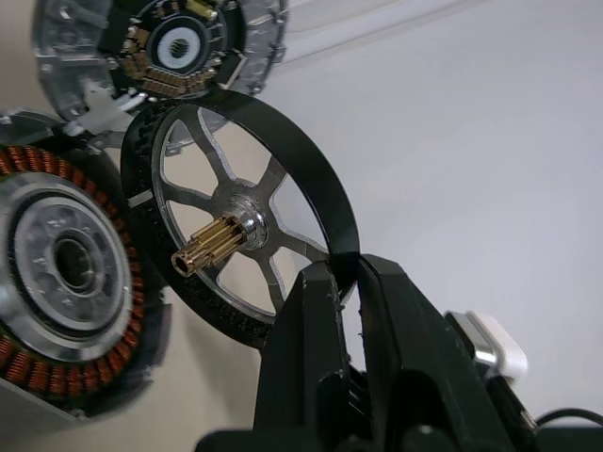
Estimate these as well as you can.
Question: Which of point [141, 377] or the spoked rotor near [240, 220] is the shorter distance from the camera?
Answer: the spoked rotor near [240, 220]

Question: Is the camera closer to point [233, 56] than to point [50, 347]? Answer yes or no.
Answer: no

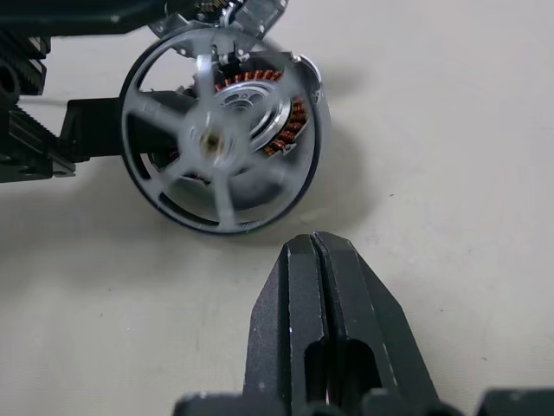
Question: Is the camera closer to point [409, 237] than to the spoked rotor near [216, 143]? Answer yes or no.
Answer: no

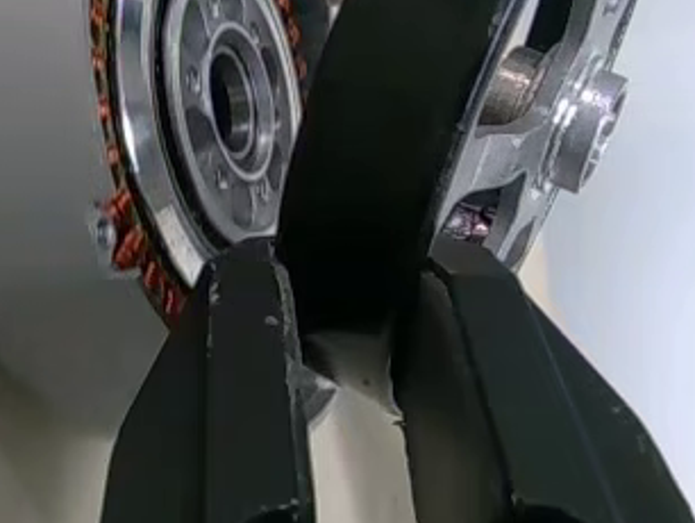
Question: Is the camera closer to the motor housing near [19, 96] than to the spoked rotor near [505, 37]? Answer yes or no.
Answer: no

